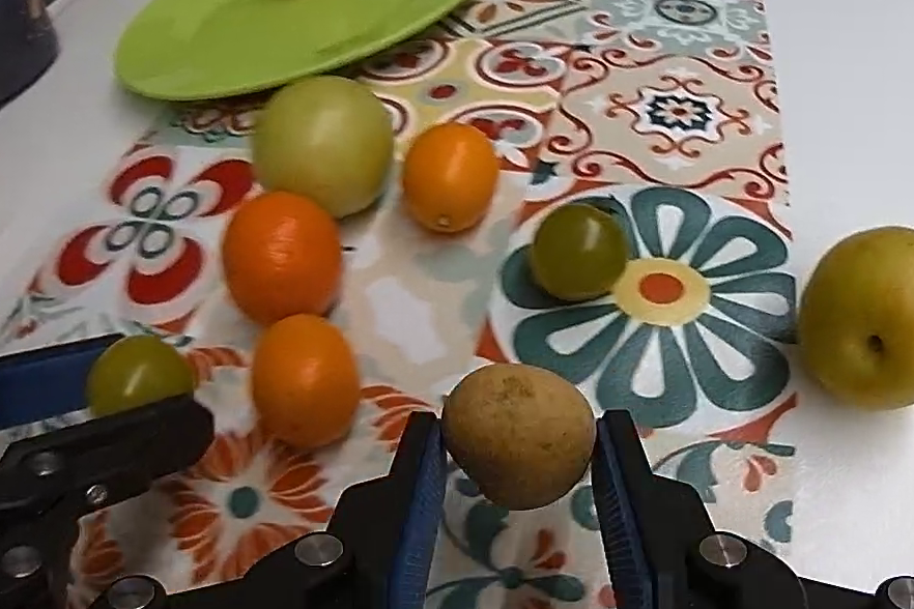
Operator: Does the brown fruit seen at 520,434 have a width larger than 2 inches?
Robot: No
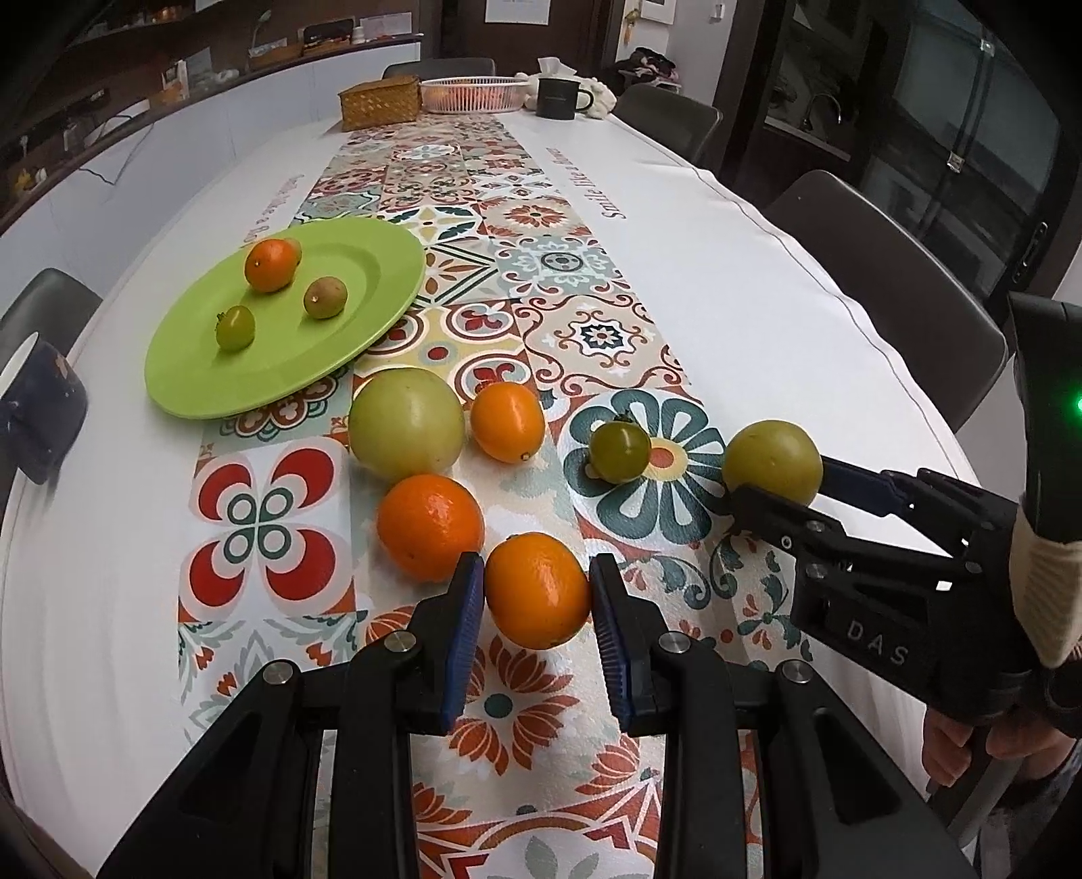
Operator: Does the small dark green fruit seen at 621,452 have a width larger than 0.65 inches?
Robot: Yes
